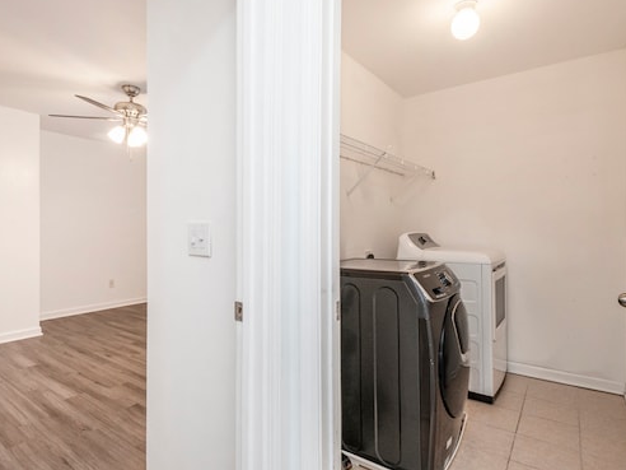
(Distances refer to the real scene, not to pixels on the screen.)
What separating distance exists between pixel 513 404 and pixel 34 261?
4550 mm

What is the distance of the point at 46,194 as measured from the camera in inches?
173

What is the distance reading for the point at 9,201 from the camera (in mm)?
3499

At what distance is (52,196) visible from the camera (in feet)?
14.6

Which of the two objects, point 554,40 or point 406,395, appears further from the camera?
point 554,40

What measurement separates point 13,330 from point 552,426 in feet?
15.3

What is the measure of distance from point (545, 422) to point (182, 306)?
223 centimetres

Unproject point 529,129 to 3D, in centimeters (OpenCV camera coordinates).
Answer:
(163, -80, 285)

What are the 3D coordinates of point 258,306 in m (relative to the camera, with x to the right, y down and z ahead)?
(-0.14, 0.19, 0.95)

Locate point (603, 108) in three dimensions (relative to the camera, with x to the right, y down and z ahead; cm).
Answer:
(199, -87, 262)

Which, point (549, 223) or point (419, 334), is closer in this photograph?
point (419, 334)

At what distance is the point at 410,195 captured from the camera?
3.28 m

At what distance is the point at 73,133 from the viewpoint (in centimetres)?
447

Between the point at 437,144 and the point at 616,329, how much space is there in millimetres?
1839

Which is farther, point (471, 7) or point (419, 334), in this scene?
point (471, 7)

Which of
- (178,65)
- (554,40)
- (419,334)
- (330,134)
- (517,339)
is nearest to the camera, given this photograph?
(330,134)

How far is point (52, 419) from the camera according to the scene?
2098mm

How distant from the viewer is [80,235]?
4.75 m

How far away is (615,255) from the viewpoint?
103 inches

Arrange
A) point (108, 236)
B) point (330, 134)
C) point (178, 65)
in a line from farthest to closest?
point (108, 236) → point (178, 65) → point (330, 134)

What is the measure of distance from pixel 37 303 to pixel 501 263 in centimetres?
449

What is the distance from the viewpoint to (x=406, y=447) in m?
1.66

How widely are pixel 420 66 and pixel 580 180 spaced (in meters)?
1.40
